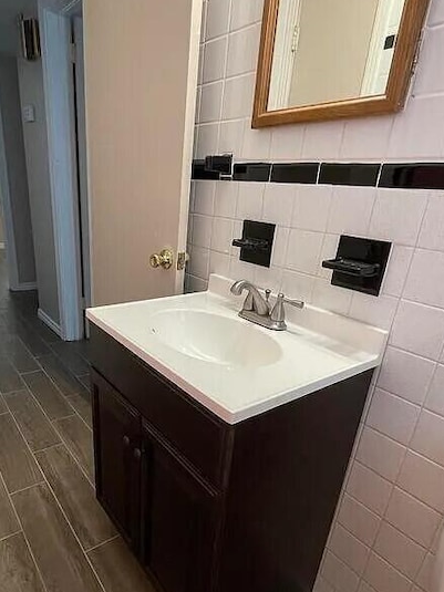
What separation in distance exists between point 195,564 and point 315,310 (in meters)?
0.71

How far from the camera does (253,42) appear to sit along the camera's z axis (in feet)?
3.79

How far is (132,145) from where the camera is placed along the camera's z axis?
1426 millimetres

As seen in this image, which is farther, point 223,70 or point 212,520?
point 223,70

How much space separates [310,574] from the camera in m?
1.12

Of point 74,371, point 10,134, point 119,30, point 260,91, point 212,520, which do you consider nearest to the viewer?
point 212,520

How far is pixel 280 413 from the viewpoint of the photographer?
75cm

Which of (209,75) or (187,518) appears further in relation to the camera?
(209,75)

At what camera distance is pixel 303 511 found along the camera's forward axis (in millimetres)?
950

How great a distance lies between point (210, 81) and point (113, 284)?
2.69 ft

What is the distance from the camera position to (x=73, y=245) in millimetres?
2568

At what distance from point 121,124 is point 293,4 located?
679 millimetres

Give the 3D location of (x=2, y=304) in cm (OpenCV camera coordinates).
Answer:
(-203, 9, 336)

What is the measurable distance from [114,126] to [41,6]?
4.58 ft

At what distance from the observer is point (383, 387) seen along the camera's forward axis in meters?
0.96

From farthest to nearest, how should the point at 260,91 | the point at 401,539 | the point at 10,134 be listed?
the point at 10,134 > the point at 260,91 > the point at 401,539

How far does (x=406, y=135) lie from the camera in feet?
2.93

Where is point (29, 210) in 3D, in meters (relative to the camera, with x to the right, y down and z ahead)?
(-1.84, -0.79, 3.61)

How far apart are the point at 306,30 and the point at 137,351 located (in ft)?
2.88

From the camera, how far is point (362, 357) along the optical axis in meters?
0.94

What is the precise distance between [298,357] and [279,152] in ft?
1.86

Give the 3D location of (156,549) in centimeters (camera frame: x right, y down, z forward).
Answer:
(-18, 72, 99)

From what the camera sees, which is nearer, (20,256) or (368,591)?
(368,591)
